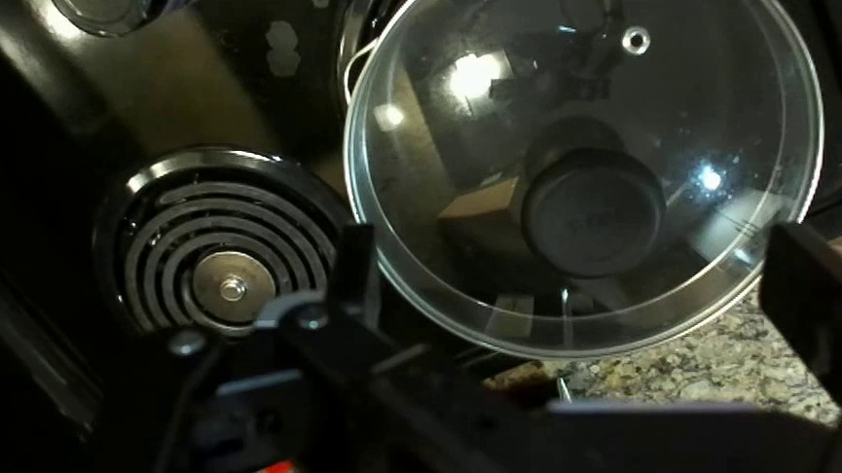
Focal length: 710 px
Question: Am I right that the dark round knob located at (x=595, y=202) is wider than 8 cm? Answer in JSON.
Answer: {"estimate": false}

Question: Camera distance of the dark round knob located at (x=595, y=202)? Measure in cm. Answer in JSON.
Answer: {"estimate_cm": 26.0}

